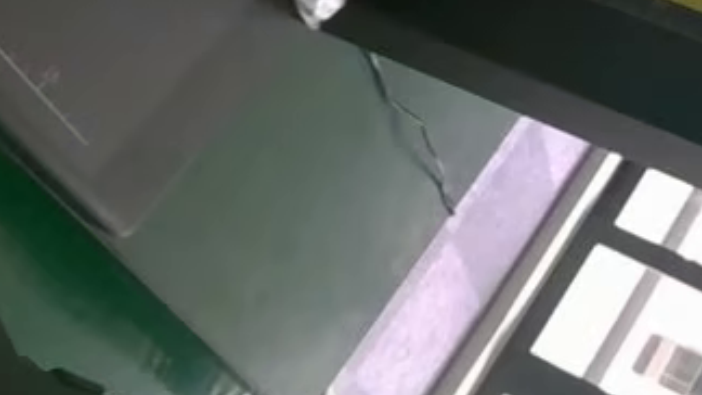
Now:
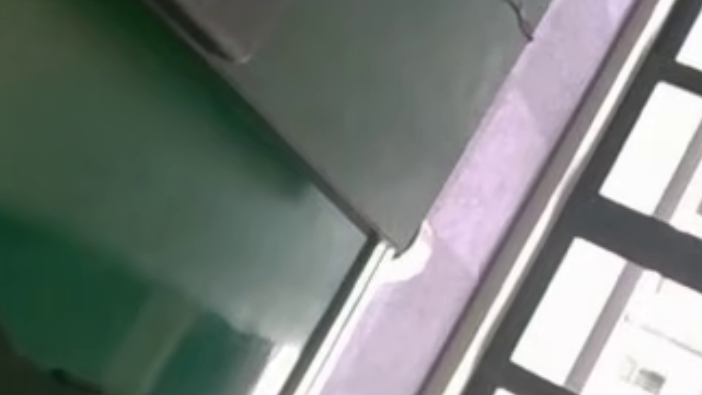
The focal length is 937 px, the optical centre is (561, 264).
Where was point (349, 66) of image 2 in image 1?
[252, 238]
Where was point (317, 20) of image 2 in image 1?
[218, 193]
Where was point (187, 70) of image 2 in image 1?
[66, 239]
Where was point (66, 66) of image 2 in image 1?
out of view
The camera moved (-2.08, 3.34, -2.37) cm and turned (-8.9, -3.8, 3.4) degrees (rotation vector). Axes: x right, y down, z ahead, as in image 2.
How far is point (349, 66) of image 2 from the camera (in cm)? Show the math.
Match in image 1: (252, 238)
Lens distortion: small
Without the rotation = (252, 238) rotated by (8.9, 3.8, -3.4) degrees = (310, 109)
Parallax in y = 109 - 66 = 43 px
Pixels from centre = 109 - 264 = -155 px
Depth = (focal length × move down - pixels from centre × move ahead) / parallax = (937 × 3.34 - (-155) × (-2.37)) / 43 = (3129.58 - 367.35) / 43 = 2762.23 / 43 = 64.2 cm
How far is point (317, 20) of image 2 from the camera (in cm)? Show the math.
Match in image 1: (218, 193)
Lens distortion: small
Without the rotation = (218, 193) rotated by (8.9, 3.8, -3.4) degrees = (272, 66)
Parallax in y = 66 - 20 = 46 px
Pixels from centre = 66 - 264 = -198 px
Depth = (focal length × move down - pixels from centre × move ahead) / parallax = (937 × 3.34 - (-198) × (-2.37)) / 46 = (3129.58 - 469.26) / 46 = 2660.32 / 46 = 57.8 cm
